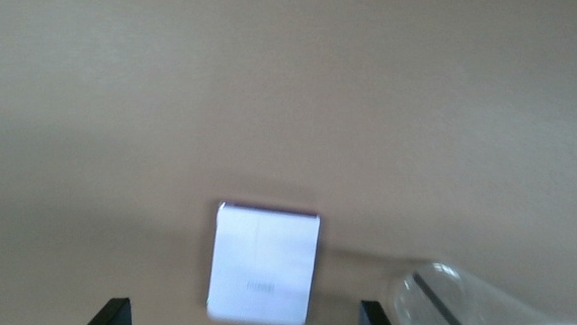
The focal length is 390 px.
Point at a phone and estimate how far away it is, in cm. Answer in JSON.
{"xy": [263, 264], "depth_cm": 28.8}
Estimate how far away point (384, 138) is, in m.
0.29
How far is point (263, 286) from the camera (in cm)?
28.9
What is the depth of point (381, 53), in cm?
28.6
